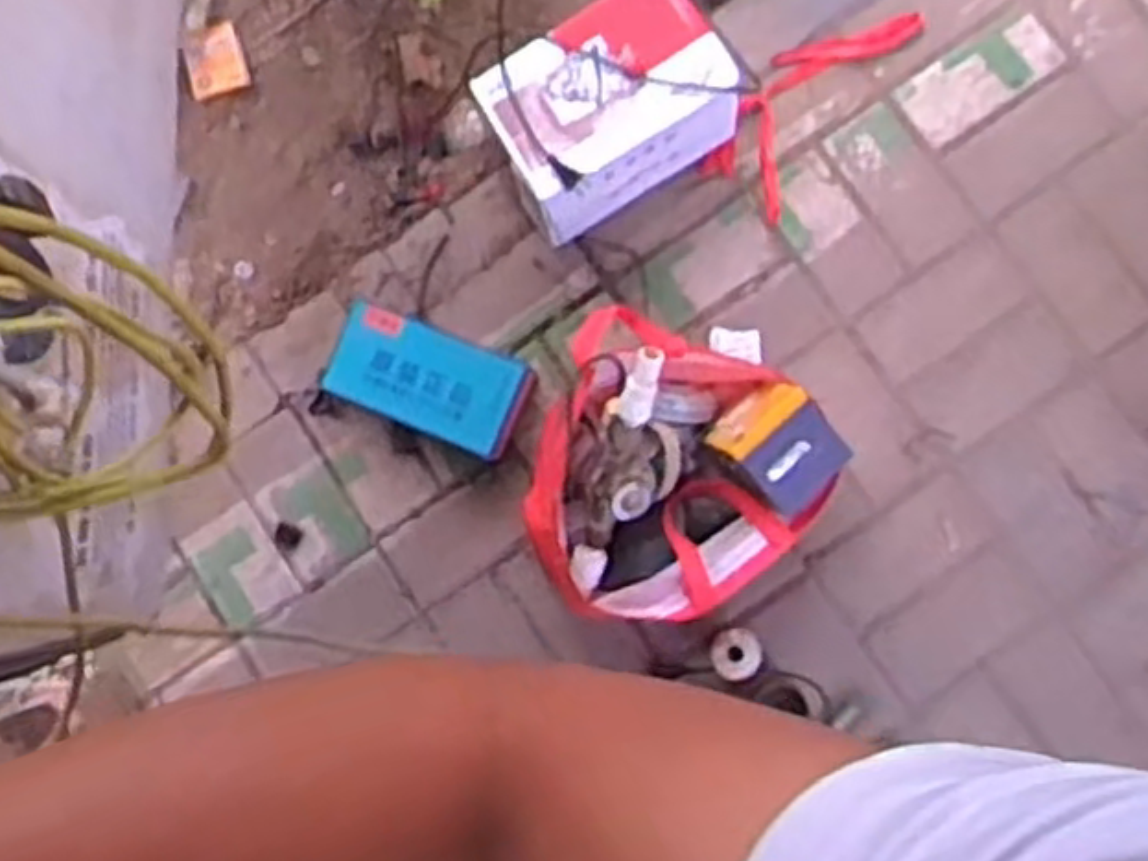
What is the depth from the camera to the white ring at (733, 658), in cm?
141.4
